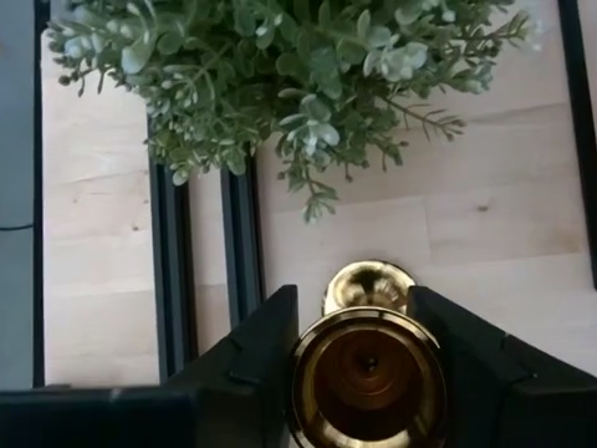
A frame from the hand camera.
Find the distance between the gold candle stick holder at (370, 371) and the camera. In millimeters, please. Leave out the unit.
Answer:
83
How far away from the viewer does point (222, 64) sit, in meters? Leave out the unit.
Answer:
0.116
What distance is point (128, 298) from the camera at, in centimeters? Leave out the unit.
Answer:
31.2
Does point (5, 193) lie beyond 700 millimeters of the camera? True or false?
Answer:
True
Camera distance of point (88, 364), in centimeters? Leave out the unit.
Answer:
32.3
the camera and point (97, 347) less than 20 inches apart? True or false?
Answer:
True
